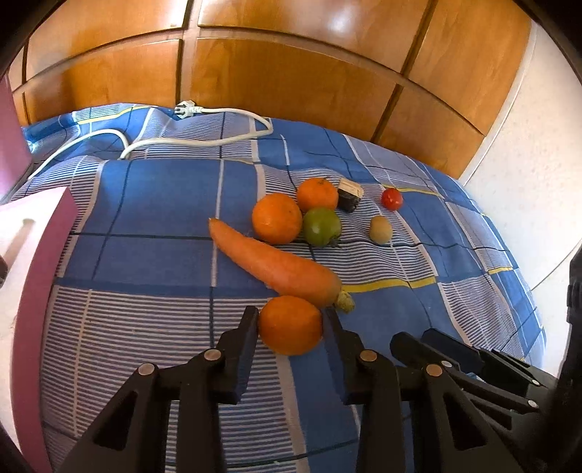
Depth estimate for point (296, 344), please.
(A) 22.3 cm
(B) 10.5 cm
B
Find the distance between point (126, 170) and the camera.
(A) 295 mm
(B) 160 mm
B
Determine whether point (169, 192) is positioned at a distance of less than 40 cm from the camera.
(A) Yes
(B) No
A
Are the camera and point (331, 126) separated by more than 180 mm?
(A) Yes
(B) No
A
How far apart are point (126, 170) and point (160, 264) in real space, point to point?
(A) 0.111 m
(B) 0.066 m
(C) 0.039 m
A
